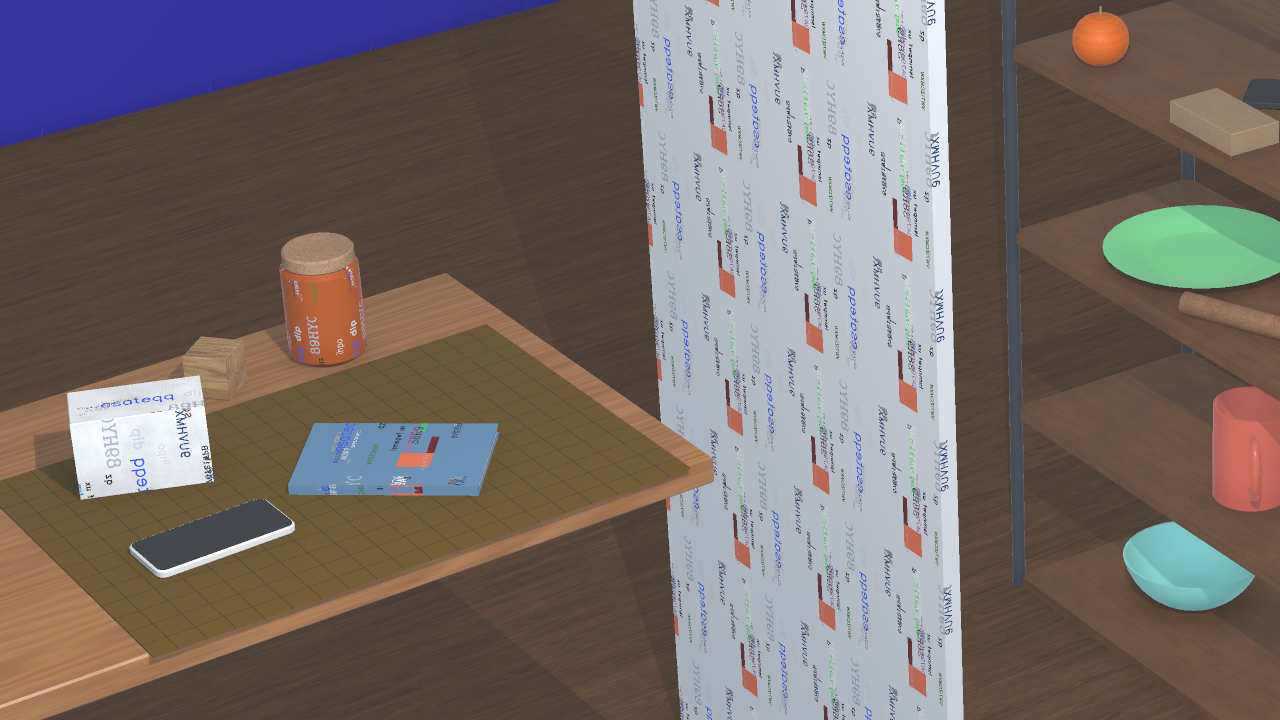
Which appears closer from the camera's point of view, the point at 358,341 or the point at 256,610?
the point at 256,610

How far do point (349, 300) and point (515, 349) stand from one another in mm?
173

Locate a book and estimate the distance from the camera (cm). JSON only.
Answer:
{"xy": [394, 459], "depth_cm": 351.8}

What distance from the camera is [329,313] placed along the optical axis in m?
3.695

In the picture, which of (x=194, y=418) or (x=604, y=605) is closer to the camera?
(x=194, y=418)

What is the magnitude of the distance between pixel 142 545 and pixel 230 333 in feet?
6.525

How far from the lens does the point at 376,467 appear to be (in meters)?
3.506

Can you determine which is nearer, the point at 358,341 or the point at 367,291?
the point at 358,341

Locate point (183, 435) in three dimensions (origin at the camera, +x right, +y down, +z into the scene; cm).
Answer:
(-42.6, 7.0, 349.5)

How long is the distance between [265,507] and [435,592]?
124.0cm

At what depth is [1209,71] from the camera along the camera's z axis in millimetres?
4190

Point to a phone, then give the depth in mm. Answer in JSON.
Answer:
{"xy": [212, 538], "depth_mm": 3408}

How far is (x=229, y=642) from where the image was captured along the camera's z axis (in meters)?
3.292

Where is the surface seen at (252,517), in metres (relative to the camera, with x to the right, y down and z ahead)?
(-0.356, 0.145, 3.438)

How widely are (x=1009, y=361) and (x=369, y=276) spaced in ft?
4.433

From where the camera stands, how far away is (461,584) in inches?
184.84

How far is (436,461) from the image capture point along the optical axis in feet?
11.513

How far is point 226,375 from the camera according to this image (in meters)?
3.660

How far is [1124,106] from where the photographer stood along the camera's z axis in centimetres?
411.7
